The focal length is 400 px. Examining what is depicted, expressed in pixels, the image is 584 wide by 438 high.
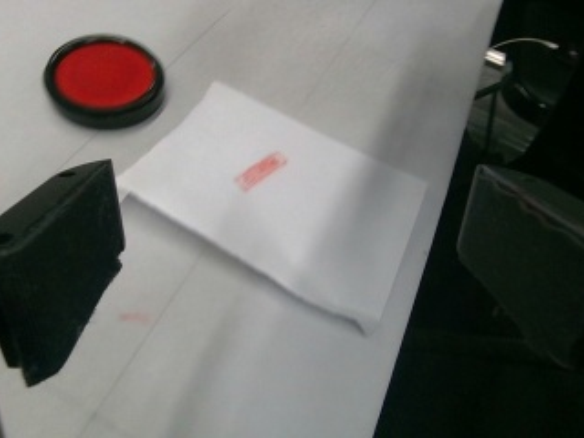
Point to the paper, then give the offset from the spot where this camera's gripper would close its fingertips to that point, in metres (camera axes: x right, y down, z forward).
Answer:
[280,219], offset (-0.004, 0.005, 0.111)

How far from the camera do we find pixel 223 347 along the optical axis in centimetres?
18.0

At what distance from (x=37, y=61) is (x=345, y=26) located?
0.230 meters

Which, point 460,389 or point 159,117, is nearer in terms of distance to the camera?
point 460,389

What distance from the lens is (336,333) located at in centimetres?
19.6

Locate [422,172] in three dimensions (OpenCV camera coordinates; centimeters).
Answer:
(8.4, -3.0, 26.3)

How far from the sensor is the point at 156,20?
0.281 meters

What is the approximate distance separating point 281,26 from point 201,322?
9.36 inches

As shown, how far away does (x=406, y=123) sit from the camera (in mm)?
284

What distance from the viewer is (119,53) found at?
239 millimetres

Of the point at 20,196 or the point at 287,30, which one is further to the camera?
the point at 287,30

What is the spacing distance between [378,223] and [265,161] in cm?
7.6

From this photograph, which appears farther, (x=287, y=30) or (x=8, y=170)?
(x=287, y=30)

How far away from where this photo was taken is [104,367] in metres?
0.163

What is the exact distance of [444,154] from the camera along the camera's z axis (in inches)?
10.92

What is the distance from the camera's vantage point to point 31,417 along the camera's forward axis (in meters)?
0.148

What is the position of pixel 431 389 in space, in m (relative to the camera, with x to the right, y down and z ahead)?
(0.074, 0.091, 0.216)

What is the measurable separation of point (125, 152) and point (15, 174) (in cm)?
5.7
